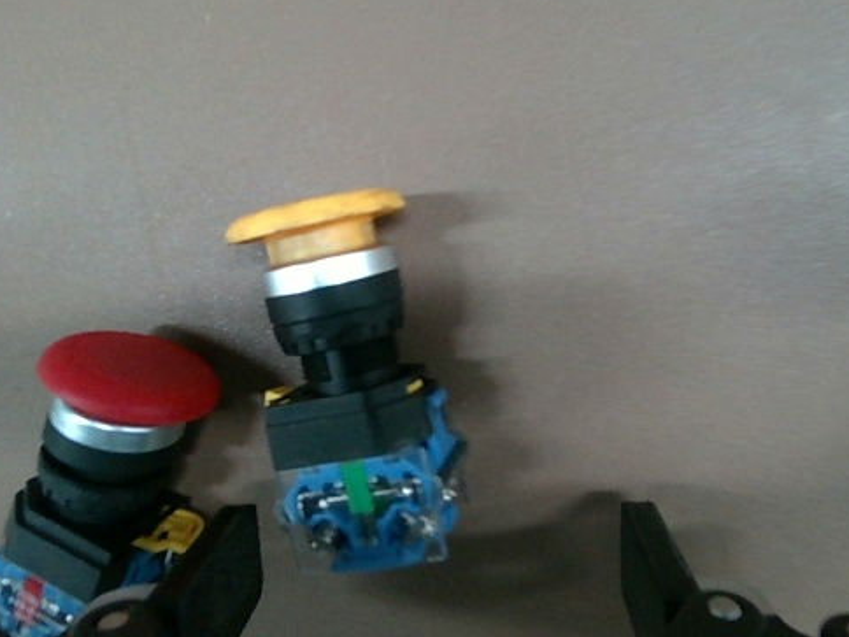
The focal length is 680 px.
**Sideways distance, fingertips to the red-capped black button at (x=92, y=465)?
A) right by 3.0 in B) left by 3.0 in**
B

